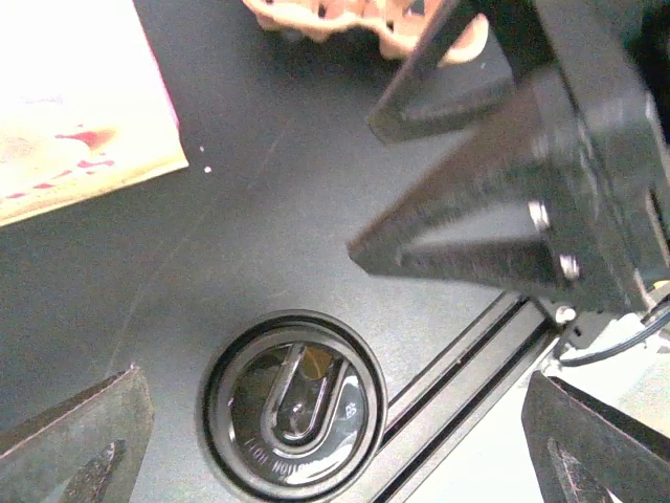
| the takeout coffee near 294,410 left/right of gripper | left |
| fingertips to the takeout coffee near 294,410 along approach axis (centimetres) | 5.9 |
